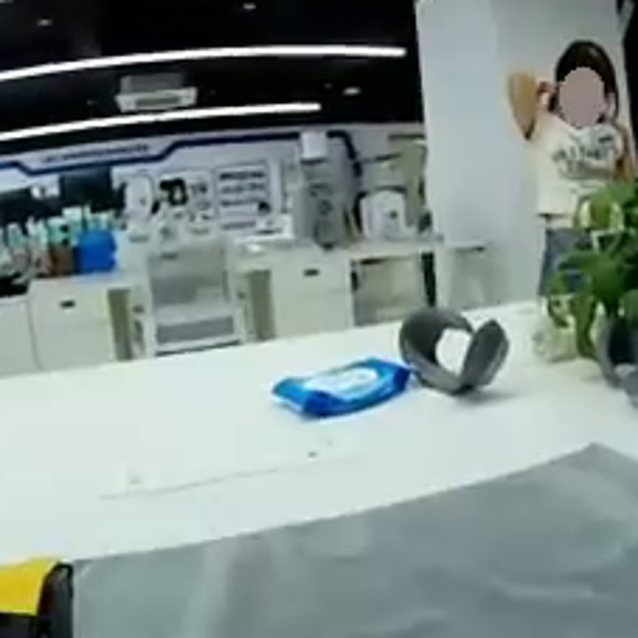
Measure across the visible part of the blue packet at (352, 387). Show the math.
True size ~ 17.4 cm
Edge pixels: (287, 403), (407, 374)
Size in the image = sqrt((407 - 287)**2 + (403 - 374)**2) = 123 px
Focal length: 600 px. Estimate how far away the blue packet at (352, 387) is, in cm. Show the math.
Distance = focal length * true size / size in the image = 600 * 17.4 / 123 = 84.9 cm
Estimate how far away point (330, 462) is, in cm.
61.0
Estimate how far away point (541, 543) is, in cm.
42.5
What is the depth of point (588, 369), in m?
0.867
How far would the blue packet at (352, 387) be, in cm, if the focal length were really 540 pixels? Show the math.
Distance = focal length * true size / size in the image = 540 * 17.4 / 123 = 76.4 cm
